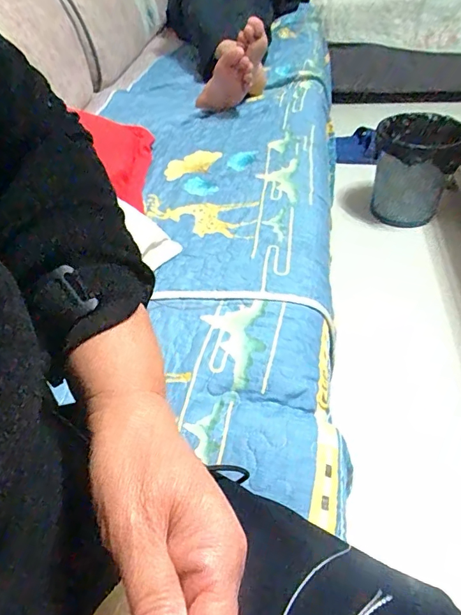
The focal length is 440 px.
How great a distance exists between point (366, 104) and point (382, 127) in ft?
2.75

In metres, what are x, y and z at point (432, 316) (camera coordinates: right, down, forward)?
(0.545, 0.027, 1.209)

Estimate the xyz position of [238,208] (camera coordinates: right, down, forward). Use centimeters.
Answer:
(1.2, -16.4, 74.5)

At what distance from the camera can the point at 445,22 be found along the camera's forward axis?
168.2 centimetres

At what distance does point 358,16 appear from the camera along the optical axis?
1782 mm

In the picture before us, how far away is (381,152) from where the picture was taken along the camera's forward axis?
1.25 meters

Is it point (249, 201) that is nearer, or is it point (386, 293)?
point (249, 201)

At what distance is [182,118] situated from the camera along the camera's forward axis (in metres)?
1.01

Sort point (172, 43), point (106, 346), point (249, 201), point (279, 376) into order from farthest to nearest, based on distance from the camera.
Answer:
point (172, 43) > point (249, 201) > point (279, 376) > point (106, 346)

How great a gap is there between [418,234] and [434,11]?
95.4 centimetres

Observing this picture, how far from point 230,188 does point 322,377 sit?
408 millimetres

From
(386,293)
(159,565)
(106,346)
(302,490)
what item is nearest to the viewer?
(159,565)

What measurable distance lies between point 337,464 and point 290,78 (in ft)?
3.25

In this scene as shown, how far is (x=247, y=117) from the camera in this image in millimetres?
1010

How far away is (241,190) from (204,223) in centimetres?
11.3

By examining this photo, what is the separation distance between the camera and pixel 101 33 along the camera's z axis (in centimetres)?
121.7

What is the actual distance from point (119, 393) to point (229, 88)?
3.075 ft

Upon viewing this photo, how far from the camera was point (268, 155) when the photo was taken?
0.87 m

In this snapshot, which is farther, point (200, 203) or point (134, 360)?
point (200, 203)

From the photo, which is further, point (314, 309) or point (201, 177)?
point (201, 177)

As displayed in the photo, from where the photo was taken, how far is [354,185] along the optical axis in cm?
160.7

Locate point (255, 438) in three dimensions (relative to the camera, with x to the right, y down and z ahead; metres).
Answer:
(0.026, 0.137, 0.455)

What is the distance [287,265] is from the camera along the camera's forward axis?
2.059 feet
